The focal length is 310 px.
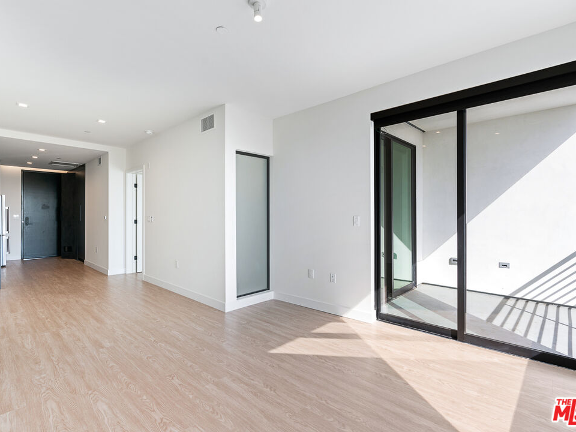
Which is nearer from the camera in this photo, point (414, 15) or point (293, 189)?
point (414, 15)

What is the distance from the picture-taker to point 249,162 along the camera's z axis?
4474mm

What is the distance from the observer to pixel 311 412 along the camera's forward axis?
6.52ft

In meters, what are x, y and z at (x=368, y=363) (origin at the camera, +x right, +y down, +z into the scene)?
(0.68, 1.26, 2.65)

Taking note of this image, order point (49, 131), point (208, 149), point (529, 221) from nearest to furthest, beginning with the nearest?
point (529, 221) → point (208, 149) → point (49, 131)

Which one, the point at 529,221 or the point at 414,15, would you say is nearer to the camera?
the point at 414,15

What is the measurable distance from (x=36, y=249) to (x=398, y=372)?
33.5ft

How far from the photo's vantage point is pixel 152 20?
87.8 inches

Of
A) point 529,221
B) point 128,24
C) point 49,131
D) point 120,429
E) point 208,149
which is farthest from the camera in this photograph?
point 49,131

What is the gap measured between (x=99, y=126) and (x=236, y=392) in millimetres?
4731

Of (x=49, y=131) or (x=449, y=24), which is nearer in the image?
(x=449, y=24)

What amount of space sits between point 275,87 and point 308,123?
0.86 m

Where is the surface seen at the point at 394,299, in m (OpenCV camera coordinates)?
(1.25, 0.99, 3.65)

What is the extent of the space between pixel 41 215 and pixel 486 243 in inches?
423

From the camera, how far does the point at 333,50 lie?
9.01 feet

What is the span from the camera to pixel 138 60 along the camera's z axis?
111 inches

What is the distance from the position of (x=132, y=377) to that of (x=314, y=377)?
4.73 ft

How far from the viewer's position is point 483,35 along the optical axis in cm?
260

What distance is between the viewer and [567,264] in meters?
2.64

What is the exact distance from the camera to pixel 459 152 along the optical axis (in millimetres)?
3110

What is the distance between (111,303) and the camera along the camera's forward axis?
4.30 metres

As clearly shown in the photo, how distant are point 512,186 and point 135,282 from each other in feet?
19.2

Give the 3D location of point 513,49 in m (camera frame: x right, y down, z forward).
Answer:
(1.95, -1.45, 2.73)
